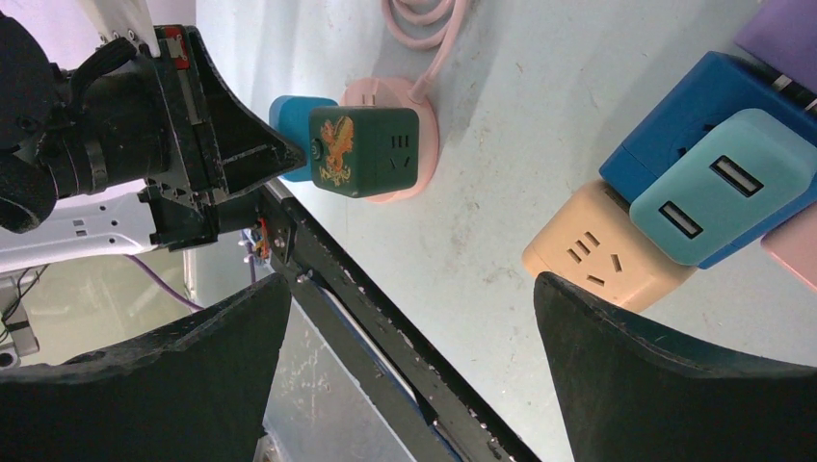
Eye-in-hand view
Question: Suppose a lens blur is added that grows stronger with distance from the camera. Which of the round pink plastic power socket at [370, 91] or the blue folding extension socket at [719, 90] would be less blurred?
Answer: the blue folding extension socket

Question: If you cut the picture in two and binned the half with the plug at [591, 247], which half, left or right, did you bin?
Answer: right

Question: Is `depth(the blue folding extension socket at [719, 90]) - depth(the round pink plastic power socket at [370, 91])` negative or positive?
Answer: negative

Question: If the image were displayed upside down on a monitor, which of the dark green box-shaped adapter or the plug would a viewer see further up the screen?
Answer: the plug

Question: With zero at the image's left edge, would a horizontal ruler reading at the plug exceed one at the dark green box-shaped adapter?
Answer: yes

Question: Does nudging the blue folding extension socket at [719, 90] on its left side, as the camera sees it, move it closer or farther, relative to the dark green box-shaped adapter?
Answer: farther

